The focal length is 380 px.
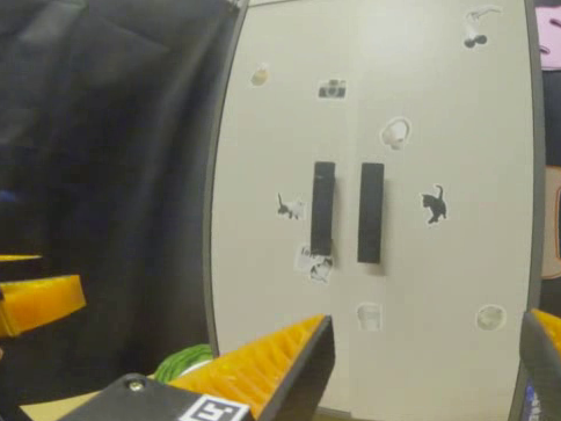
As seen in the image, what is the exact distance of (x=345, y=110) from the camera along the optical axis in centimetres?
53.7

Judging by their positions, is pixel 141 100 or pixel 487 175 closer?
pixel 487 175

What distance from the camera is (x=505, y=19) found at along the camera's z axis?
1.349 ft

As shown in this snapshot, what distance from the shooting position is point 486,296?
441mm

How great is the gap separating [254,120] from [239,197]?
0.485ft

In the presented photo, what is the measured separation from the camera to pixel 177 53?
103.5 centimetres

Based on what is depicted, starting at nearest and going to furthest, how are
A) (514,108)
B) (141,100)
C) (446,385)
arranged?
1. (514,108)
2. (446,385)
3. (141,100)

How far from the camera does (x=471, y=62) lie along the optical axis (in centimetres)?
44.0

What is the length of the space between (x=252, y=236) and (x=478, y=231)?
355 millimetres

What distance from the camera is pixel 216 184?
64.4 cm

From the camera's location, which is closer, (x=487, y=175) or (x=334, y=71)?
(x=487, y=175)

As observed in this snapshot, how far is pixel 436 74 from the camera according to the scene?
1.529 ft

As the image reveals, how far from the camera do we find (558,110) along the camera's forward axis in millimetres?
694

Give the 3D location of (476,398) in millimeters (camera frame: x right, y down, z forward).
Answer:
(260, 343, 448)

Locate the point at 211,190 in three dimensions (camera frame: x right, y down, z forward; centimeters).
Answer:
(-12.2, -3.5, 64.5)

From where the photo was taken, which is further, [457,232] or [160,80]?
[160,80]

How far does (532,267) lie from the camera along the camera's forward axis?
0.413 meters

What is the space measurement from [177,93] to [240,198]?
639 millimetres

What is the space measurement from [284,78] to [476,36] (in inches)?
12.68

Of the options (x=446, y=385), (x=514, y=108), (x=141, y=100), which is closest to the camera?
(x=514, y=108)

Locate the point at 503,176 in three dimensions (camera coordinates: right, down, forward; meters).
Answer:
(0.294, -0.047, 0.426)

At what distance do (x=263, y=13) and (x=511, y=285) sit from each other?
2.201 ft

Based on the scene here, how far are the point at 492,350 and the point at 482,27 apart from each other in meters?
0.559
